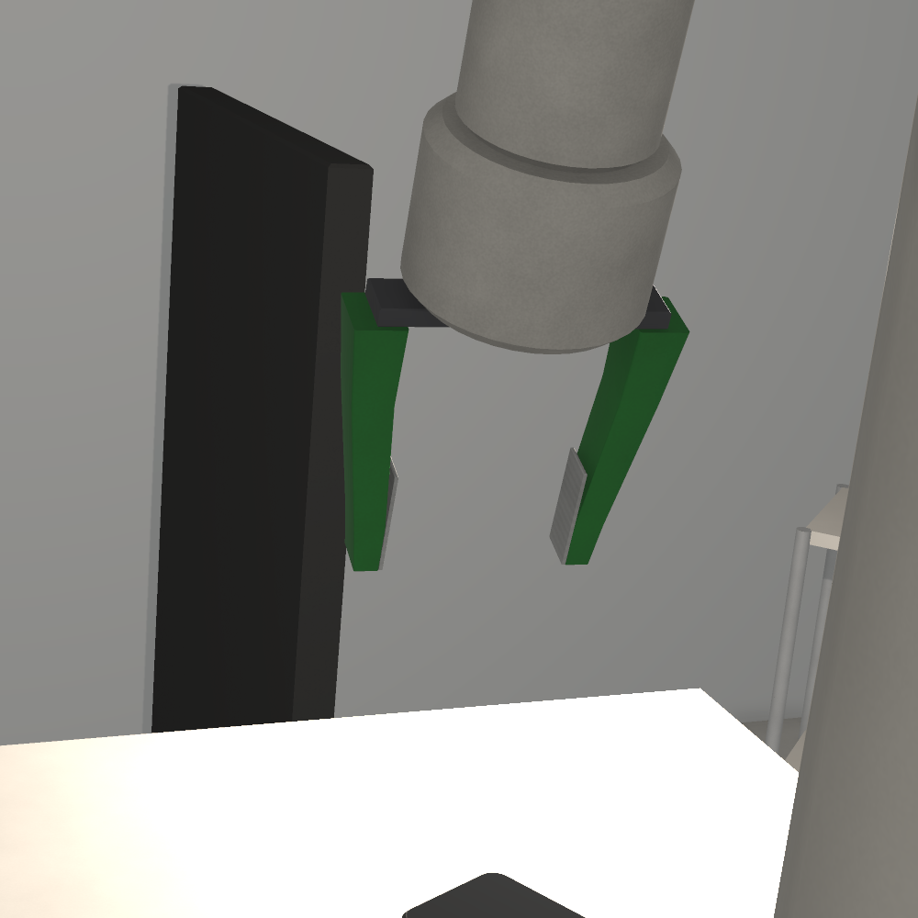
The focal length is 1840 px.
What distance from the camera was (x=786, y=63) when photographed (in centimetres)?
300.3

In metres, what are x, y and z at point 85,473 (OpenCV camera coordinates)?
(-0.564, 0.022, 2.785)

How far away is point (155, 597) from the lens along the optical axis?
9.468 feet

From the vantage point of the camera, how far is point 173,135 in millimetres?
2680

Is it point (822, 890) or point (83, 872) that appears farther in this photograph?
point (83, 872)

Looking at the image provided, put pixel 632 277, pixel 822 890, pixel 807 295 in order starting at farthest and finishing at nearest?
1. pixel 807 295
2. pixel 632 277
3. pixel 822 890

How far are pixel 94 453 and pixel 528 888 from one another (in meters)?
2.020

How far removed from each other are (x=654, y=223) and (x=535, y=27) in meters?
0.066

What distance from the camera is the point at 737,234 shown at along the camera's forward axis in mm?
3066

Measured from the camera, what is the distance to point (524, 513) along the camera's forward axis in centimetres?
307.9

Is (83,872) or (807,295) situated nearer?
(83,872)

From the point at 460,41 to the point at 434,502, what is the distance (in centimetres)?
73.8

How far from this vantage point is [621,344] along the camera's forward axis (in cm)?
55.3

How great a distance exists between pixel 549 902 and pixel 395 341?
0.408 m

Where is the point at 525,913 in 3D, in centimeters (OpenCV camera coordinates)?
(3.0, 20.6, 83.5)

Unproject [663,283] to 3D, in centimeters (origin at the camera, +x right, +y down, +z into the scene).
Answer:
(33.7, -29.0, 304.3)

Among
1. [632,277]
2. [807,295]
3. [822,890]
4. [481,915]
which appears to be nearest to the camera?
[822,890]

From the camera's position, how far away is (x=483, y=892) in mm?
850

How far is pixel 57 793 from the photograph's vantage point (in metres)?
0.923

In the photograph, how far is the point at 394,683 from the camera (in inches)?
121.53

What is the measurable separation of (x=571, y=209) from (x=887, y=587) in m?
0.315

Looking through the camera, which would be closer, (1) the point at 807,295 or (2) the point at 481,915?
(2) the point at 481,915

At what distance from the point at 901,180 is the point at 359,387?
2.774 meters
